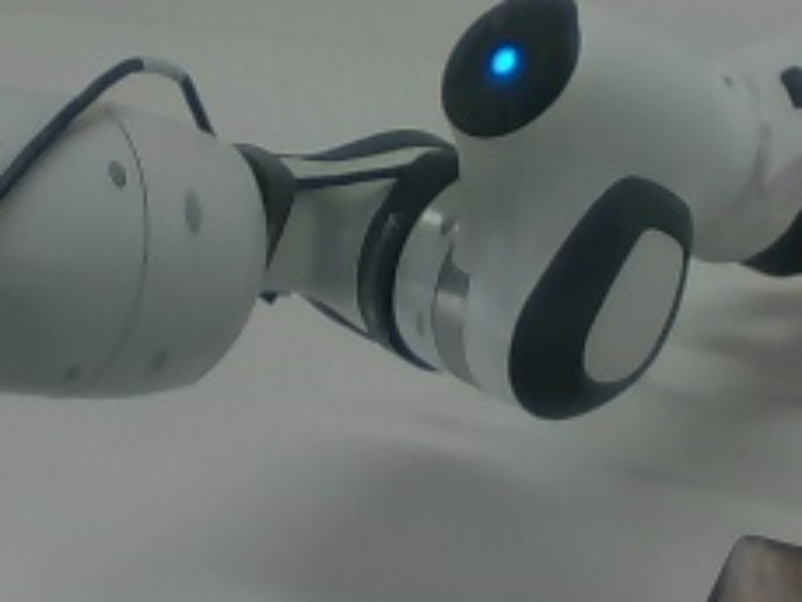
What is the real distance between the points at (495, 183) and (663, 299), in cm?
9.1
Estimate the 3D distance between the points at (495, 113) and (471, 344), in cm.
10.3
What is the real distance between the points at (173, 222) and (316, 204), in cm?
21.7
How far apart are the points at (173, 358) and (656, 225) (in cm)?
24.5
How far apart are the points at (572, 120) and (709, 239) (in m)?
0.133
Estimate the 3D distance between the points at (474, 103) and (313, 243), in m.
0.109
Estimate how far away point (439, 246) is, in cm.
92.2
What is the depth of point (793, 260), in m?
1.014
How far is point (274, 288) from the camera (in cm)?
94.2
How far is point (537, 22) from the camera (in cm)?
88.4
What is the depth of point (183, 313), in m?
0.737
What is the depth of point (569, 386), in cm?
89.9
